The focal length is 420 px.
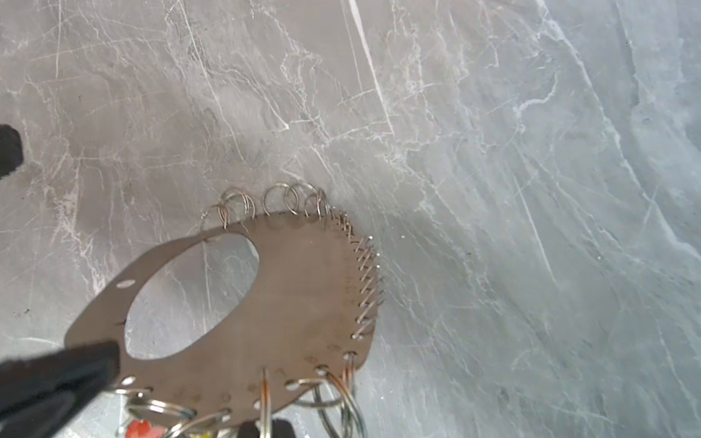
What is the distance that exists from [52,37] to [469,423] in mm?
362

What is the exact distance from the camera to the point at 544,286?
278 mm

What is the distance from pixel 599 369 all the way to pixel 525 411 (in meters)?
0.049

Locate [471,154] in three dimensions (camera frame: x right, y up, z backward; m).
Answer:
(0.074, 0.040, -0.290)

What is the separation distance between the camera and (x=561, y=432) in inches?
10.28

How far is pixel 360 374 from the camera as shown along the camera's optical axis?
0.250 meters

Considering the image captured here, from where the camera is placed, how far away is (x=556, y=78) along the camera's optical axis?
31.2 centimetres

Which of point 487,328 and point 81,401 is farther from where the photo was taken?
point 487,328

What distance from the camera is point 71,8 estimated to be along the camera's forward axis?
27.2 cm

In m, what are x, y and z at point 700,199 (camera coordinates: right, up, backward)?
(0.207, 0.012, -0.305)

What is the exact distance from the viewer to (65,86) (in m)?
0.259

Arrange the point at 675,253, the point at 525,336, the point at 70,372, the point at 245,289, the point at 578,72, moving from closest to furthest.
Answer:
the point at 70,372, the point at 245,289, the point at 525,336, the point at 675,253, the point at 578,72

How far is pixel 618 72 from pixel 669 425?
20.2cm

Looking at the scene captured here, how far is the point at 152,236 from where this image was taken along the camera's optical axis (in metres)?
0.247

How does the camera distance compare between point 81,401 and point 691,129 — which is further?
point 691,129

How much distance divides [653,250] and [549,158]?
7.6 centimetres

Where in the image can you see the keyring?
[296,307]

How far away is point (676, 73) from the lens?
325 mm
